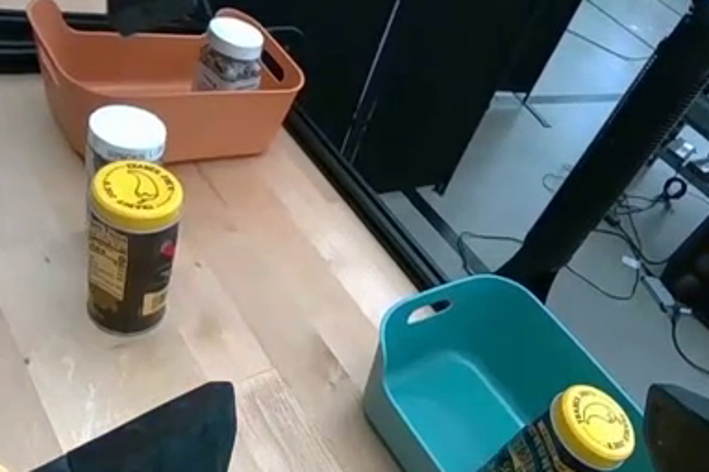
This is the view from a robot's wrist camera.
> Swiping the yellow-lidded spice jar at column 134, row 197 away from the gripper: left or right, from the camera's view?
left
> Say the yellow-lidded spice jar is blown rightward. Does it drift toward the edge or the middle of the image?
the middle
